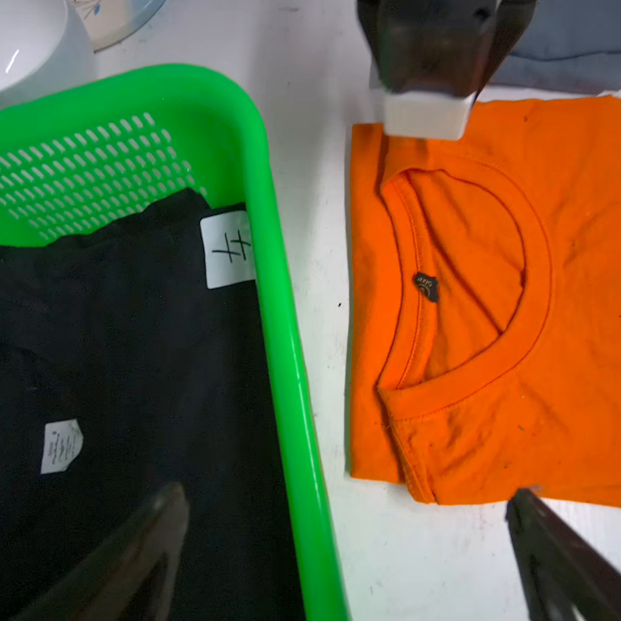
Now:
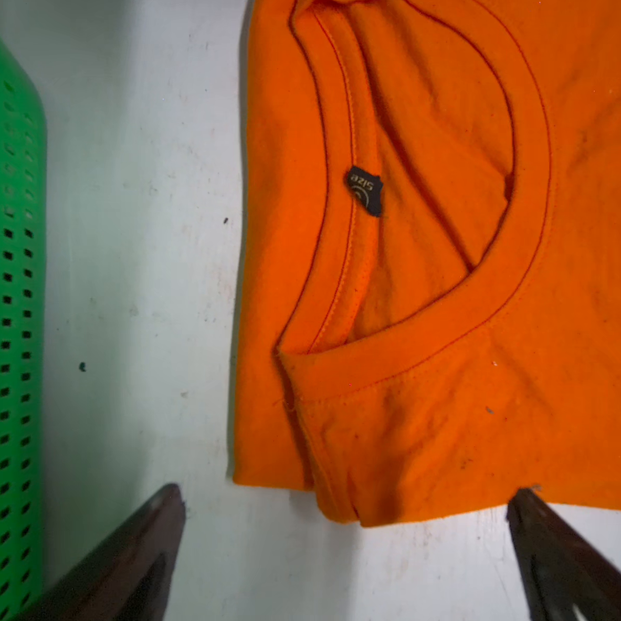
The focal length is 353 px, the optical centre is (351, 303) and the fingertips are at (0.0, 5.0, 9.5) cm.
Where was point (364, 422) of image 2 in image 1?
[436, 434]
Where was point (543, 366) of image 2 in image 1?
[557, 397]
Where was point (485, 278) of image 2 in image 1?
[511, 338]
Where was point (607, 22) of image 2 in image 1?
[581, 170]
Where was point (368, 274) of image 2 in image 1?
[431, 339]
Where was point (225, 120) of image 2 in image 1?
[338, 245]
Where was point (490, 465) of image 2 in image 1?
[524, 466]
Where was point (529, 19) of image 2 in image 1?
[527, 173]
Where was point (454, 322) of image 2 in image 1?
[491, 366]
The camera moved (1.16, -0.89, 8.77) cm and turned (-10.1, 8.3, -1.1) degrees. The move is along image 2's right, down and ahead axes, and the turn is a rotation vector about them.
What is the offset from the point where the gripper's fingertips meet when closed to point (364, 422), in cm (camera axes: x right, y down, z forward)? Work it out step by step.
Same point in image 1: (436, 434)
Lens distortion: small, but non-square pixels can throw off triangulation
Depth ≈ 13.9 cm
Right of the camera ≈ 0.5 cm
Down from the camera ≈ 4.4 cm
Offset = (right, down, depth) − fingertips = (0.5, 4.4, 13.9) − (0.0, 5.0, 9.5) = (0.5, -0.6, 4.4) cm
Between the fingers? no
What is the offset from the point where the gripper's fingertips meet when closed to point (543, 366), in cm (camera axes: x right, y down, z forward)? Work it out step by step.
Same point in image 1: (557, 397)
Lens distortion: small
With the camera's turn undone = (557, 397) rotated by (10.1, -8.3, 1.1) degrees = (487, 332)
Shift in x = 487 − 543 = -56 px
Pixels from centre = 487 − 351 = 136 px
Depth = (focal length × move right − pixels from centre × move ahead) ÷ shift = (353 × 1.16 − 136 × 8.77) ÷ (-56) = (409.48 − 1192.72) ÷ (-56) = -783.24 ÷ (-56) = 14.0 cm
Right of the camera ≈ 7.6 cm
Down from the camera ≈ 2.3 cm
Offset = (right, down, depth) − fingertips = (7.6, 2.3, 14.0) − (0.0, 5.0, 9.5) = (7.6, -2.7, 4.5) cm
Between the fingers? no
